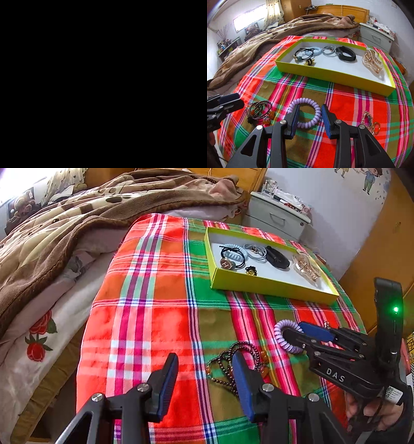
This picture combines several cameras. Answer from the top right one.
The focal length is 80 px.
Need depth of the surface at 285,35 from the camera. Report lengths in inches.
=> 17.5 in
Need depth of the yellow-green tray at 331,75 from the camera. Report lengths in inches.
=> 5.4 in
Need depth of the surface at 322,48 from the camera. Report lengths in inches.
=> 9.6 in
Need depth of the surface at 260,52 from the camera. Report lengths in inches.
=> 15.6 in
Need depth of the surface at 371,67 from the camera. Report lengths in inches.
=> 6.0 in
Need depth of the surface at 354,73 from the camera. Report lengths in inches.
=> 6.4 in
